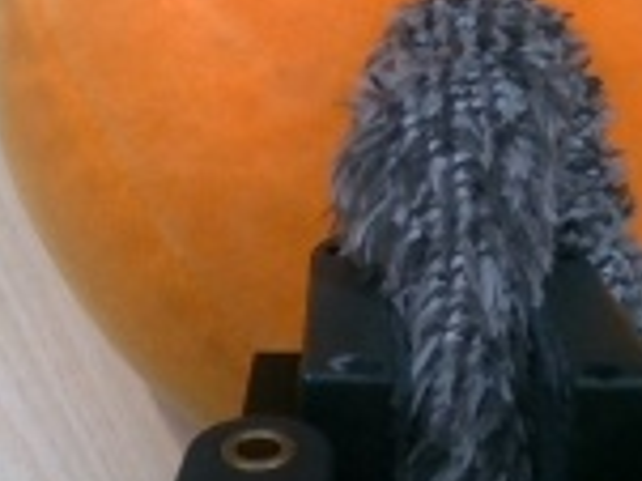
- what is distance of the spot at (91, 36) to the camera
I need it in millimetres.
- 115 millimetres
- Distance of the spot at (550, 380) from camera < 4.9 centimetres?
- no
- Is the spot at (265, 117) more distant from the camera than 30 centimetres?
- no
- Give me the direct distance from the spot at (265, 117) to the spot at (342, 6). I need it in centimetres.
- 1.6 centimetres
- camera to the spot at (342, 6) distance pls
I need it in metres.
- 0.106 metres
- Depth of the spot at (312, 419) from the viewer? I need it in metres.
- 0.074 metres
